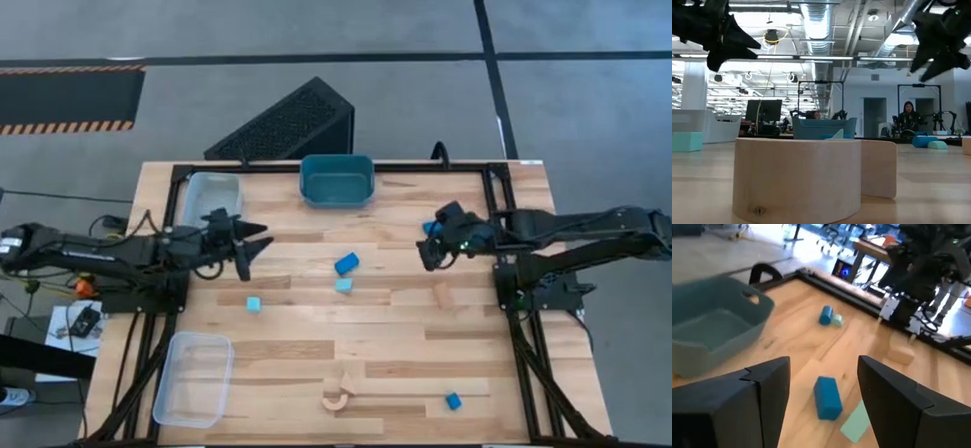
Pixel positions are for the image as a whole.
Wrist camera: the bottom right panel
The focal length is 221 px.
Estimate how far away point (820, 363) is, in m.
0.43
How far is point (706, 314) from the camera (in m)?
0.44
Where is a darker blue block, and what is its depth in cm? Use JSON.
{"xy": [826, 395], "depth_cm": 33.0}
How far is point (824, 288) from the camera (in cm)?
73.4
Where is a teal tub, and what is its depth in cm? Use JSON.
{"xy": [697, 331], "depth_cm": 39.9}
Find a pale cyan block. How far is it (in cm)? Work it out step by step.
Location: (856, 422)
Opposite edges: (849, 415), (866, 428)
Span in the image = sqrt((866 - 849)^2 + (428 - 415)^2) = 21 px
Actual span: about 3.0 cm
Depth = focal length * actual span / span in the image = 221 * 3.0 / 21 = 31.6 cm
